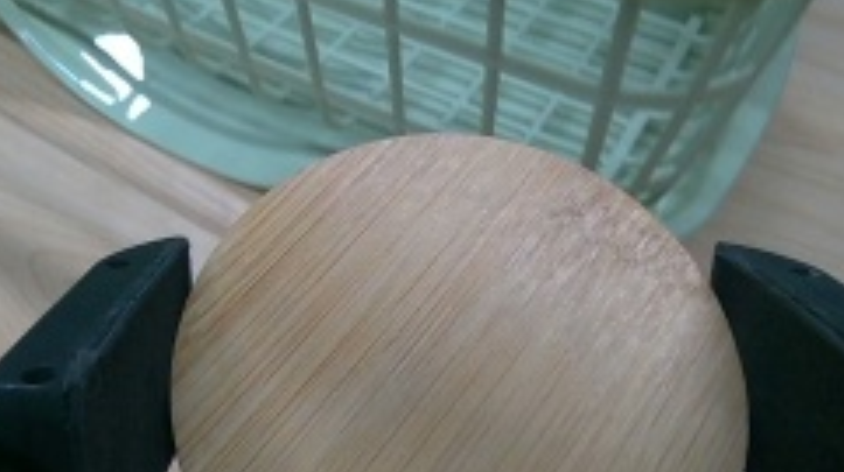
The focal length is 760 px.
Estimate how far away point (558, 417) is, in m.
0.078
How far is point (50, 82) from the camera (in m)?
0.348
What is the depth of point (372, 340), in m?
0.082
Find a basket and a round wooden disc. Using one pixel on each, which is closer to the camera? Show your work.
Basket: at (586, 33), depth ≈ 34.5 cm
Round wooden disc: at (460, 407), depth ≈ 7.9 cm
Comparison: 7.9 < 34.5
Closer to the camera: round wooden disc
